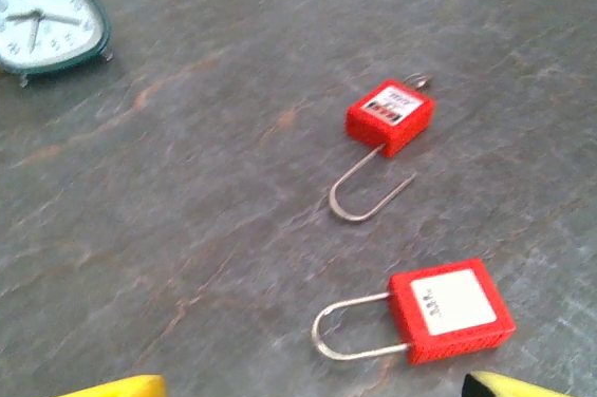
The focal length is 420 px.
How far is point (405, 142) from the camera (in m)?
0.267
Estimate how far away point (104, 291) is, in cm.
21.6
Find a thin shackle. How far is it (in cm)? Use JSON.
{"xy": [320, 344], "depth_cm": 18.4}
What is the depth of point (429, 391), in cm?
18.3
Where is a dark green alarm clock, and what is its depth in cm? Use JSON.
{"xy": [38, 31], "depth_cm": 30.0}
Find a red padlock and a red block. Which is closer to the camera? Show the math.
Red padlock: at (449, 309), depth: about 18.3 cm
Red block: at (388, 117), depth: about 25.9 cm
Compare the depths: 18.3 < 25.9
Answer: red padlock
